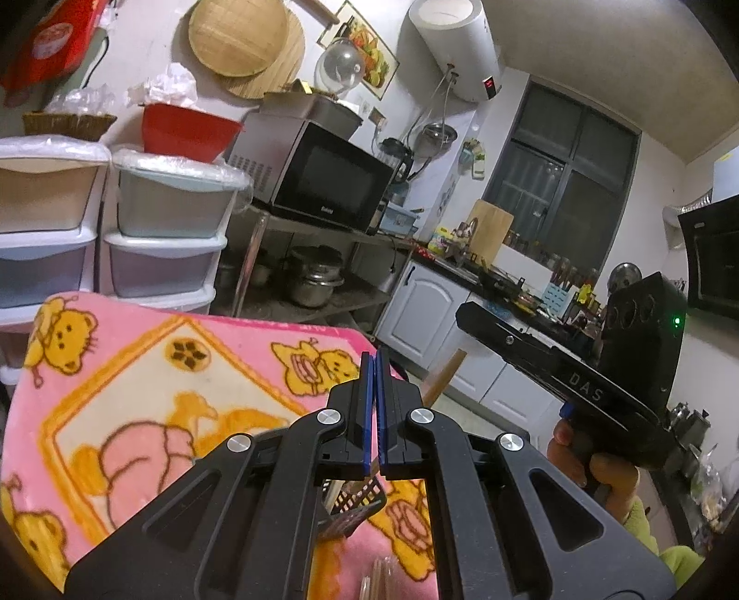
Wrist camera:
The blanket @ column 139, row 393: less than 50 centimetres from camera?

Yes.

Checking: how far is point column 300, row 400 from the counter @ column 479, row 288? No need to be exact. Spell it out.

One hundred thirty-five centimetres.

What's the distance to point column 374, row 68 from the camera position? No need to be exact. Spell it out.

One hundred thirteen centimetres.

